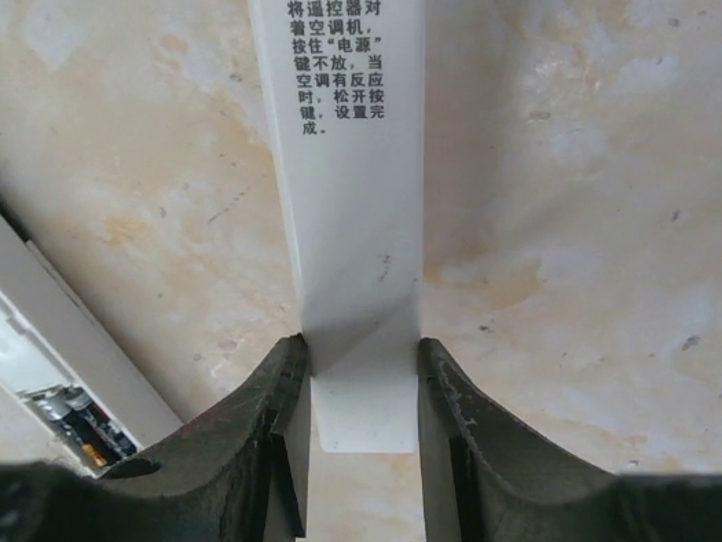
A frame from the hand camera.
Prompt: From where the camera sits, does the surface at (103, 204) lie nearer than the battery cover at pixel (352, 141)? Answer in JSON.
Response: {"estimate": false}

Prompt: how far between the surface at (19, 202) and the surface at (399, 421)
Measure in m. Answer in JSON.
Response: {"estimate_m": 0.127}

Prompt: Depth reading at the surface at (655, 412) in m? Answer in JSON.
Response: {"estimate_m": 0.188}

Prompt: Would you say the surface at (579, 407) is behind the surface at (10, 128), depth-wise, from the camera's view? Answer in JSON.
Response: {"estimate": true}

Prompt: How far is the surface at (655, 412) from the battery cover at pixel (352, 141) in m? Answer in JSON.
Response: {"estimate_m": 0.143}

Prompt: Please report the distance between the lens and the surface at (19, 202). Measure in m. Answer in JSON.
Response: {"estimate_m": 0.176}

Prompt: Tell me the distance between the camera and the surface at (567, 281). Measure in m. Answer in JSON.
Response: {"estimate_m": 0.165}

